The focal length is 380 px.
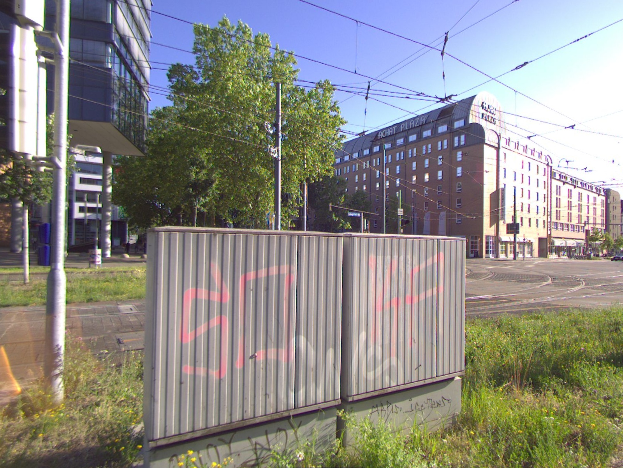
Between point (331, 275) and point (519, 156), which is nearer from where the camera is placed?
point (331, 275)

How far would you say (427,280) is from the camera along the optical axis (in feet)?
9.42

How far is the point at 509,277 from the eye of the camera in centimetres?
1939

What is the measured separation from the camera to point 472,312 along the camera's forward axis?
9.26m

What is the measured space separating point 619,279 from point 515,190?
61.4 metres

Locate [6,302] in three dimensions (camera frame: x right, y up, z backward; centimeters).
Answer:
(-766, -164, -1003)

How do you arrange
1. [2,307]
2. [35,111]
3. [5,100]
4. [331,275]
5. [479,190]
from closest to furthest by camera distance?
[331,275], [5,100], [35,111], [2,307], [479,190]

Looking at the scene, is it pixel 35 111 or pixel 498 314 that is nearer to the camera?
pixel 35 111

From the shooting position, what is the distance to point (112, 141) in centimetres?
3556

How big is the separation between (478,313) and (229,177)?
31.7 metres

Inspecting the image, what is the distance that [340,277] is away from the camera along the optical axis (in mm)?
2544

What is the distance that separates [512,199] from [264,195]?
162ft

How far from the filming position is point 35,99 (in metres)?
4.16

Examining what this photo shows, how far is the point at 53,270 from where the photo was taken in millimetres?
3861

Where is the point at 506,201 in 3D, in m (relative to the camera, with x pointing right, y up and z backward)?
(37.05, 5.98, -71.04)

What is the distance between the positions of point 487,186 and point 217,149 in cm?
5277

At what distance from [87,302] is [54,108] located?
762cm

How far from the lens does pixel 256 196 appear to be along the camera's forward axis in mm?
34476

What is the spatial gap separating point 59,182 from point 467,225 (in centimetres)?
7040

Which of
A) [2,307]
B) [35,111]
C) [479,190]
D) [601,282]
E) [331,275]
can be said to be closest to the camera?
[331,275]

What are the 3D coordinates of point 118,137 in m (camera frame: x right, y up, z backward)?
(-16.48, 8.00, -33.85)

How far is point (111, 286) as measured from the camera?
12639mm

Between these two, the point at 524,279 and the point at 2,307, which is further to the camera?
the point at 524,279
